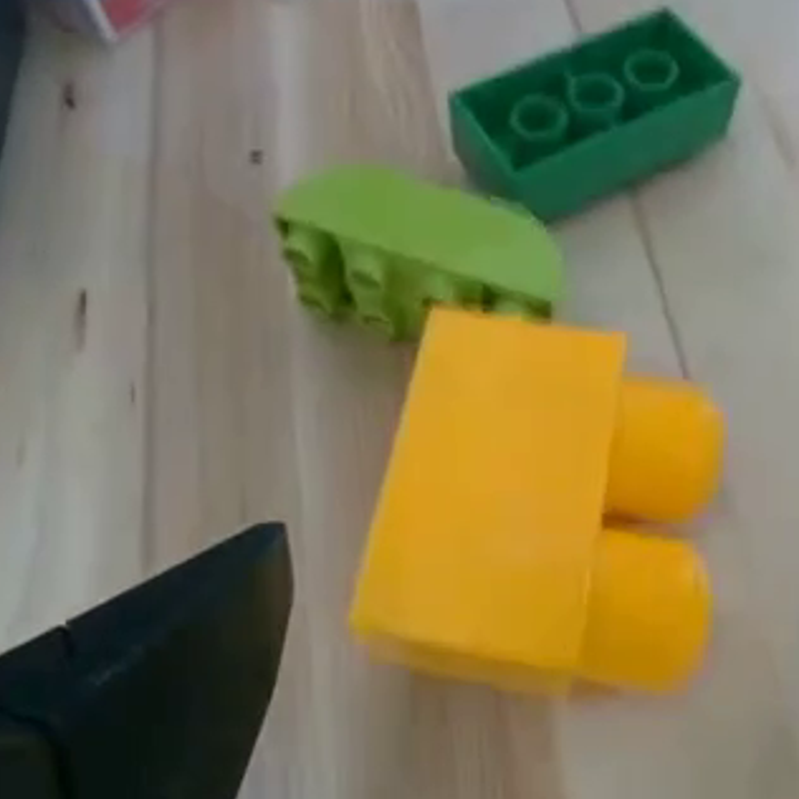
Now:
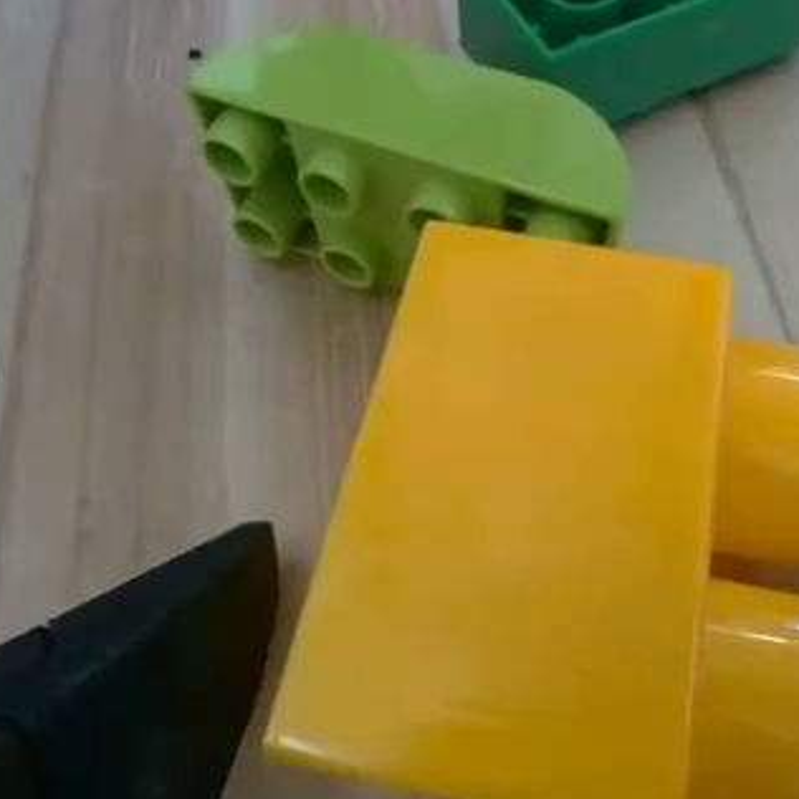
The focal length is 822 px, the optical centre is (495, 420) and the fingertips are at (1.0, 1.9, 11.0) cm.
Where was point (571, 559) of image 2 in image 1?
[519, 520]
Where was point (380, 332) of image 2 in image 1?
[401, 371]
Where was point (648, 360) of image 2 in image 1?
[572, 398]
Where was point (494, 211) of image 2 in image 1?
[475, 295]
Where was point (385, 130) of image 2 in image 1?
[402, 242]
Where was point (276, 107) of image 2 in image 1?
[329, 225]
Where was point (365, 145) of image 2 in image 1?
[389, 252]
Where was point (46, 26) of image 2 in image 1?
[143, 138]
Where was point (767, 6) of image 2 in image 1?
[672, 127]
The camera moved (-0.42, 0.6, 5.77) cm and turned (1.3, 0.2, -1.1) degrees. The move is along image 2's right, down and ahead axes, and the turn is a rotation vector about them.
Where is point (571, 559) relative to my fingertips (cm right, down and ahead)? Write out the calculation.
In image 1: (519, 520)
Lens distortion: small
Corrected for the turn = (519, 520) rotated by (-1.3, -0.2, 1.1) degrees = (514, 539)
Parallax in x = 514 - 571 = -57 px
Pixels from centre = 514 - 495 = 19 px
Depth = (focal length · move right - pixels from centre · move ahead) / parallax = (822 · (-0.42) - 19 · 5.77) / (-57) = (-345.24 - 109.63) / (-57) = -454.87 / (-57) = 8.0 cm
Right of the camera = (x - centre x) · depth / focal length = (571 - 495) · 8.0 / 822 = 0.7 cm
Down from the camera = (y - centre y) · depth / focal length = (559 - 420) · 8.0 / 822 = 1.4 cm
Offset = (right, down, depth) - fingertips = (0.7, 1.4, 8.0) - (1.0, 1.9, 11.0) = (-0.3, -0.5, -3.0) cm
Between the fingers? maybe
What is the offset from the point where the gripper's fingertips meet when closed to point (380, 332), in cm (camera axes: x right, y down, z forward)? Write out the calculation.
In image 1: (401, 371)
Lens distortion: small
Corrected for the turn = (401, 371) rotated by (-1.3, -0.2, 1.1) degrees = (399, 388)
Parallax in y = 388 - 332 = 56 px
Pixels from centre = 388 - 420 = -32 px
Depth = (focal length · move down - pixels from centre · move ahead) / parallax = (822 · 0.6 - (-32) · 5.77) / 56 = (493.2 - (-184.64)) / 56 = 677.84 / 56 = 12.1 cm
Right of the camera = (x - centre x) · depth / focal length = (380 - 495) · 12.1 / 822 = -1.7 cm
Down from the camera = (y - centre y) · depth / focal length = (332 - 420) · 12.1 / 822 = -1.3 cm
Offset = (right, down, depth) - fingertips = (-1.7, -1.3, 12.1) - (1.0, 1.9, 11.0) = (-2.7, -3.2, 1.1) cm
Between the fingers? no
